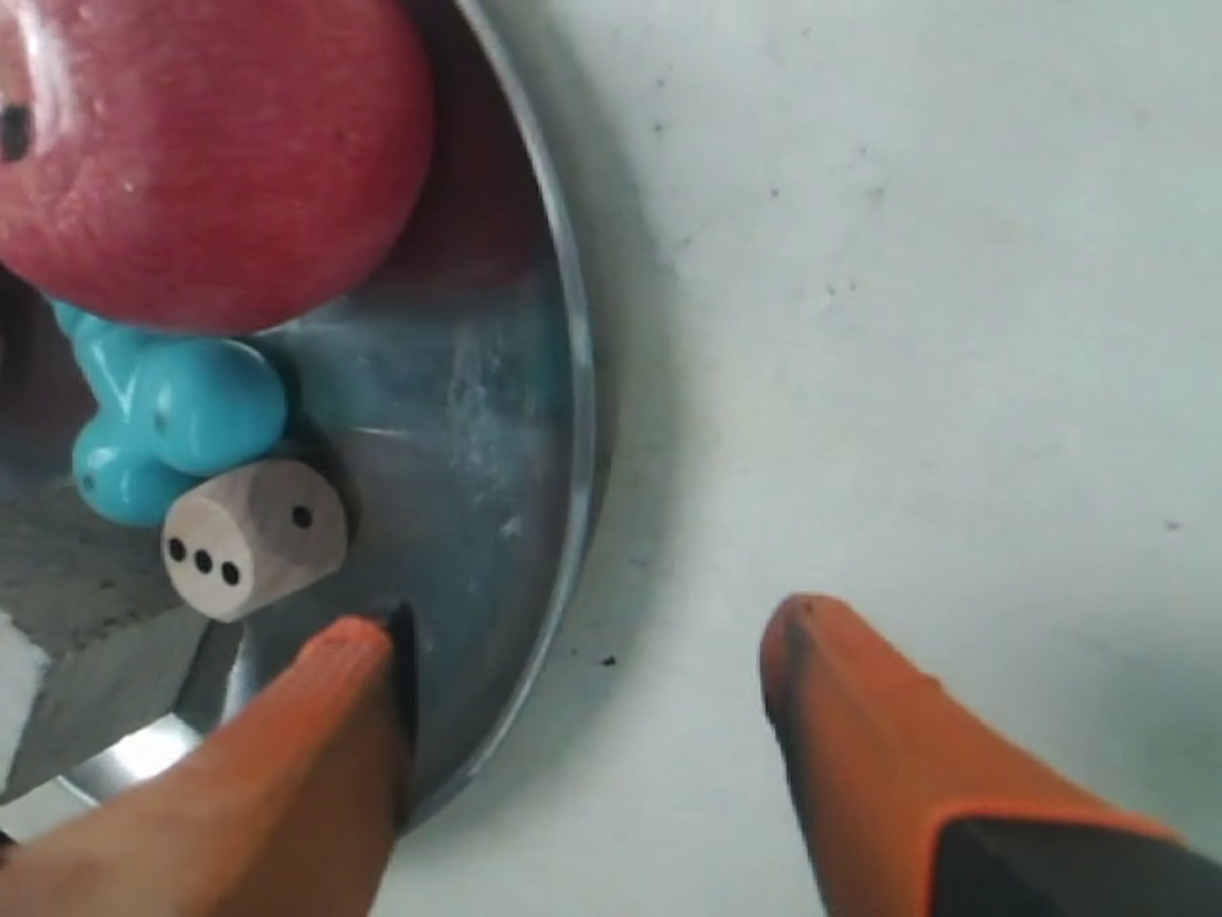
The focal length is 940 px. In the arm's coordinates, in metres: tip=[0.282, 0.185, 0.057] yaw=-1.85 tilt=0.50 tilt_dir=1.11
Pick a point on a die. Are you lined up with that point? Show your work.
Die: at (256, 533)
Going straight down, the gripper lands at: (775, 505)
Offset right in the picture ≈ -0.096 m
Offset up in the picture ≈ -0.013 m
Picture right, in the arm's axes = (cos(yaw), sin(yaw)) = (cos(-1.85), sin(-1.85)) = (-0.276, -0.961)
Picture up, in the arm's axes = (-sin(yaw), cos(yaw)) = (0.961, -0.276)
Move = offset right · picture right + offset up · picture up = -0.096 · (-0.276, -0.961) + (-0.013) · (0.961, -0.276) = (0.014, 0.096) m
Goal = tip + move = (0.282, 0.185) + (0.014, 0.096) = (0.296, 0.281) m
Length of the move = √(0.014² + 0.096²) = 0.097 m
Lined up (within 0.02 m)? 0.097 ≥ 0.02, so no
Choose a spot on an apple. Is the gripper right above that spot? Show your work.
Apple: at (214, 161)
Going straight down, the gripper lands at: (775, 505)
Offset right in the picture ≈ -0.068 m
Offset up in the picture ≈ 0.061 m
Picture right, in the arm's axes = (cos(yaw), sin(yaw)) = (cos(-1.85), sin(-1.85)) = (-0.276, -0.961)
Picture up, in the arm's axes = (-sin(yaw), cos(yaw)) = (0.961, -0.276)
Move = offset right · picture right + offset up · picture up = -0.068 · (-0.276, -0.961) + 0.061 · (0.961, -0.276) = (0.077, 0.049) m
Goal = tip + move = (0.282, 0.185) + (0.077, 0.049) = (0.359, 0.234) m
Length of the move = √(0.077² + 0.049²) = 0.091 m
Lined up (within 0.02 m)? 0.091 ≥ 0.02, so no
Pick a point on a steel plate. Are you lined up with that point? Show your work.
Steel plate: at (447, 377)
Going straight down, the gripper lands at: (775, 505)
Offset right in the picture ≈ -0.069 m
Offset up in the picture ≈ 0.019 m
Picture right, in the arm's axes = (cos(yaw), sin(yaw)) = (cos(-1.85), sin(-1.85)) = (-0.276, -0.961)
Picture up, in the arm's axes = (-sin(yaw), cos(yaw)) = (0.961, -0.276)
Move = offset right · picture right + offset up · picture up = -0.069 · (-0.276, -0.961) + 0.019 · (0.961, -0.276) = (0.037, 0.061) m
Goal = tip + move = (0.282, 0.185) + (0.037, 0.061) = (0.319, 0.246) m
Length of the move = √(0.037² + 0.061²) = 0.071 m
Lined up (within 0.02 m)? 0.071 ≥ 0.02, so no
